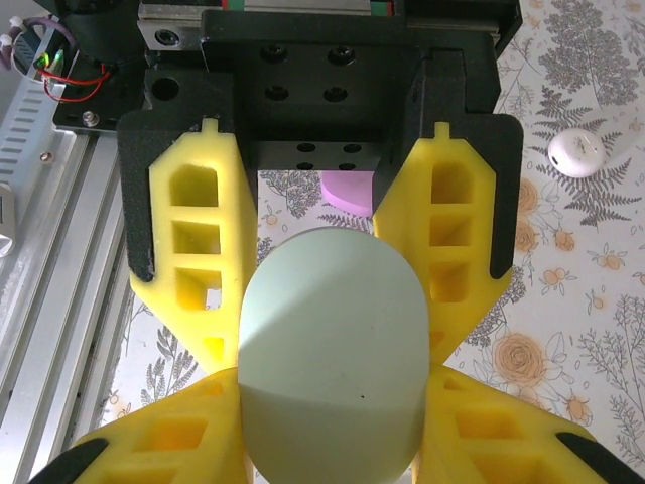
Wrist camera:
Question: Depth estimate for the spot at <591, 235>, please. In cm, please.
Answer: 35.0 cm.

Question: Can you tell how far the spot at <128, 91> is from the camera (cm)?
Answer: 36.3 cm.

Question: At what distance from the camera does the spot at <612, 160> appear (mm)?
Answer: 379 mm.

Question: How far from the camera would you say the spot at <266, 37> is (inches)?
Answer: 3.3 in.

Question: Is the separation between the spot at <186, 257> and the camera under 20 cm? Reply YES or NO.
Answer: YES.

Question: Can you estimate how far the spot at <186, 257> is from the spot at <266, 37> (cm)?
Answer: 5.2 cm.

